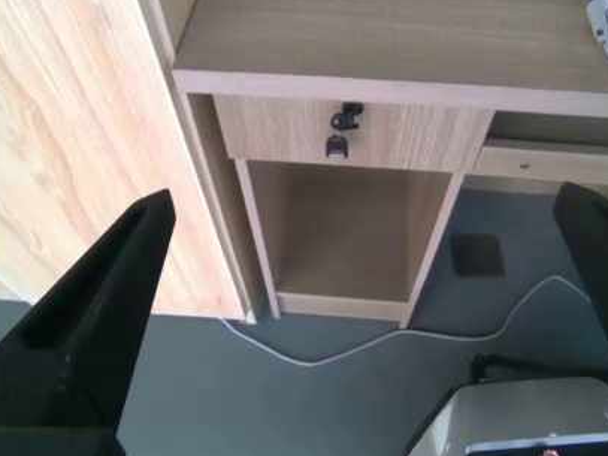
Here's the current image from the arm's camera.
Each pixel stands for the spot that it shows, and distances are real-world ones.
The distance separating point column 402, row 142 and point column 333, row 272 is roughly 49.5 centimetres.
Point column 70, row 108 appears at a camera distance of 53.0 centimetres.
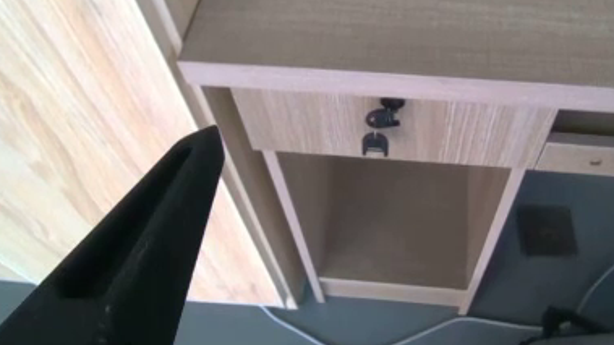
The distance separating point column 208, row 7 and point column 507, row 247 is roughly 82.5 centimetres.
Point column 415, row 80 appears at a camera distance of 41.8 centimetres.
